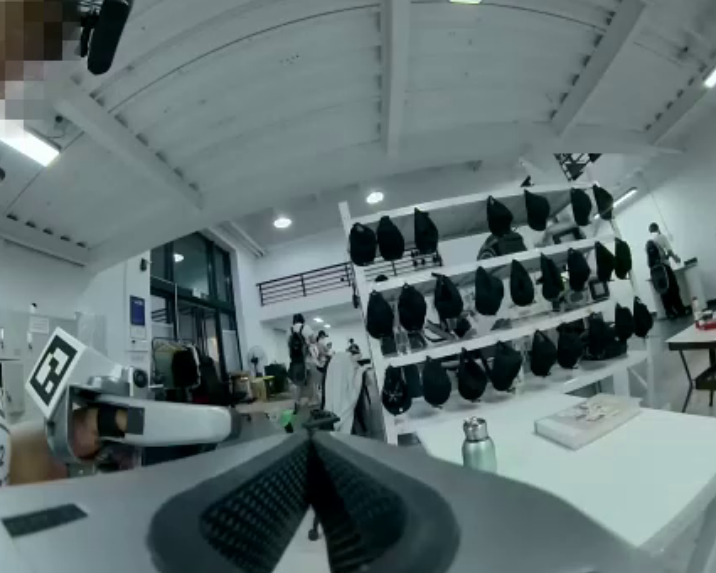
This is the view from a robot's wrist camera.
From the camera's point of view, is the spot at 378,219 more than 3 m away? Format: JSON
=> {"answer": false}
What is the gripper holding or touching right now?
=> The gripper doesn't appear to be holding anything.
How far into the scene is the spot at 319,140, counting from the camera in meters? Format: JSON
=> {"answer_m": 2.08}
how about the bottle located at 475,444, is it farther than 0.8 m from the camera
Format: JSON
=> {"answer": false}
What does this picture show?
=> It shows a gripper's view of a large white workroom with a table, a rack of black items and some people in the background.
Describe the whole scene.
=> This is a bright indoor workspace with a high white ceiling, seen through a wide-angle camera. A white rack with rows of hanging black items stands behind a white table. There are a few people in the background, and another gripper-like device with a square black-and-white marker is on the left.
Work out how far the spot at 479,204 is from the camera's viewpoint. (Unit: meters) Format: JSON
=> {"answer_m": 1.59}
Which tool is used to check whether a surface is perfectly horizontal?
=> A spirit level
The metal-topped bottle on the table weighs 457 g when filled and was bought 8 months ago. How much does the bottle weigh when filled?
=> 457 g
